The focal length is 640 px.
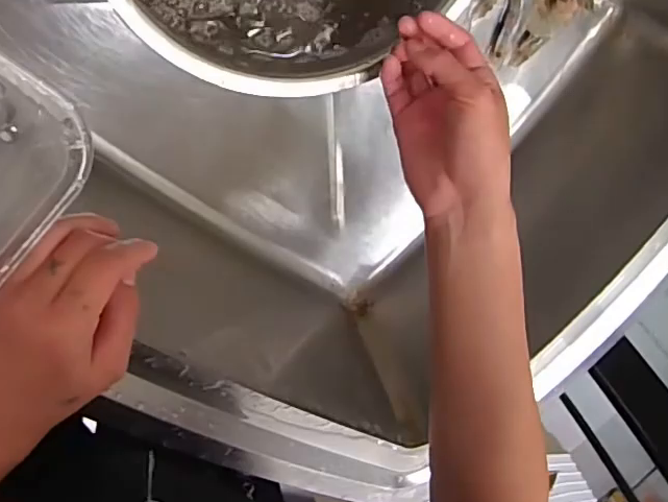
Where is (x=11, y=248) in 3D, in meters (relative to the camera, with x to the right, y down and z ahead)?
(-0.119, 0.003, 0.218)

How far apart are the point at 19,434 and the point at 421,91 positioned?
0.304 m

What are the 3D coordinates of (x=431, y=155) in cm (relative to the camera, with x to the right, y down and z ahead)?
(5.6, -5.2, 36.2)

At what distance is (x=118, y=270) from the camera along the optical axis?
277 mm

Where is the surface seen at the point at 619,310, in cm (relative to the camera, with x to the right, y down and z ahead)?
(24.2, 6.0, 50.2)

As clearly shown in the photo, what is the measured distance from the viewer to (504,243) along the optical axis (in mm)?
352

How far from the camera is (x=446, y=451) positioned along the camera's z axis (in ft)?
1.200

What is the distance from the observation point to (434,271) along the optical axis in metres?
0.367

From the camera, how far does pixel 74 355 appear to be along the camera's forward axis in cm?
26.4

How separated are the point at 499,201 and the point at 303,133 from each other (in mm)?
260

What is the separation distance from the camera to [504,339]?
358mm

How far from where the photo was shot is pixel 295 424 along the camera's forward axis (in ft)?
1.436

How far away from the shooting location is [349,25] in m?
0.402

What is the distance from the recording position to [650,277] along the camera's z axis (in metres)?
0.493
